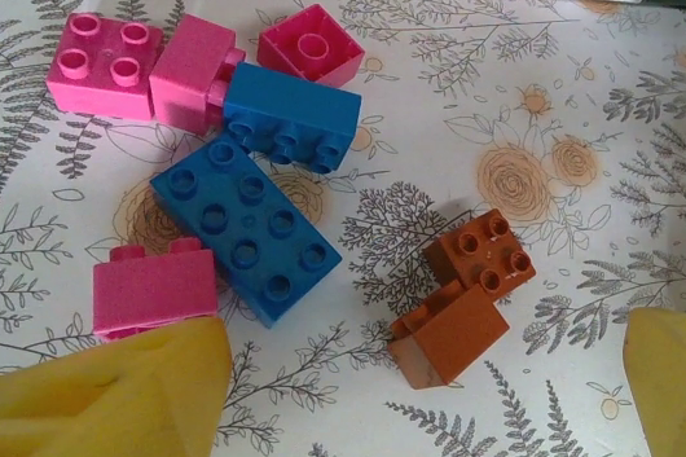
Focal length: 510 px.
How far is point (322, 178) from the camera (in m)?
0.21
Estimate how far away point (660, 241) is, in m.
0.26
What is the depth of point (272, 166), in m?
0.20
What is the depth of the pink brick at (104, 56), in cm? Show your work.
True size ≈ 3.5 cm
Endpoints: (97, 114), (109, 20)
Size in pixels = √((109 - 97)² + (114 - 20)²) = 95 px
Depth = focal length · true size / size in pixels = 510 · 3.5 / 95 = 18.8 cm
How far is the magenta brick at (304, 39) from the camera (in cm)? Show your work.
True size ≈ 4.0 cm
Endpoints: (267, 28), (361, 57)
Size in pixels = √((361 - 267)² + (57 - 28)²) = 98 px
Depth = focal length · true size / size in pixels = 510 · 4.0 / 98 = 20.8 cm
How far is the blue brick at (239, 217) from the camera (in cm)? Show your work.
True size ≈ 6.3 cm
Endpoints: (186, 156), (304, 293)
Size in pixels = √((304 - 186)² + (293 - 156)²) = 181 px
Depth = focal length · true size / size in pixels = 510 · 6.3 / 181 = 17.8 cm
